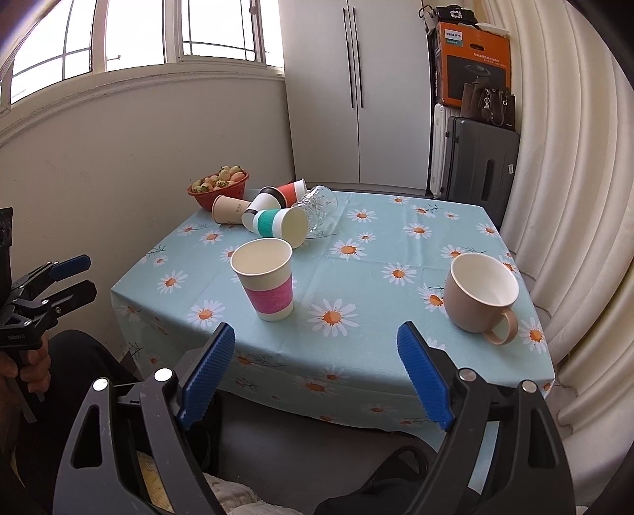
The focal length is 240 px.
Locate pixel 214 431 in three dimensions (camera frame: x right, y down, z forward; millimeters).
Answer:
(-271, 457, 509)

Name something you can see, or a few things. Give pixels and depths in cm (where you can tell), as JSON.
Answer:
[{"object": "clear glass", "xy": [319, 205]}, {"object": "pink-banded paper cup", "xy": [266, 284], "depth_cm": 27.0}, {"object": "tan mug", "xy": [479, 294]}, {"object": "green-banded cup", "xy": [281, 224], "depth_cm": 41.2}]

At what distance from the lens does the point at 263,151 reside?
141.5 cm

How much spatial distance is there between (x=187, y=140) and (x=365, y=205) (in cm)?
80.0

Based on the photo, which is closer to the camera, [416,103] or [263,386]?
[263,386]

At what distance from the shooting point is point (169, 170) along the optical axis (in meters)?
0.79

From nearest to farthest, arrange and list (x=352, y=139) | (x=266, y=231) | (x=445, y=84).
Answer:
(x=266, y=231)
(x=445, y=84)
(x=352, y=139)

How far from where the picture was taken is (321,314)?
1.063ft

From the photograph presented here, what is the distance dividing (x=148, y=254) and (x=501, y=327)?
2.347ft

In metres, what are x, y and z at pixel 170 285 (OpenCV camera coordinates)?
(-0.269, 0.040, 0.398)

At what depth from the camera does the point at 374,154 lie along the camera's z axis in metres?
1.57

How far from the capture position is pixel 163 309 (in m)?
0.35

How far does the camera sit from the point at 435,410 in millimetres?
66

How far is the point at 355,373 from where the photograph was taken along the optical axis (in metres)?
0.25

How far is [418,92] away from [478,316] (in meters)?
1.60

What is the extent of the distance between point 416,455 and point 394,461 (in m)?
0.05

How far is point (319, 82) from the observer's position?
1.35 metres

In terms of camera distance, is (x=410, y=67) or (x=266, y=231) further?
(x=410, y=67)
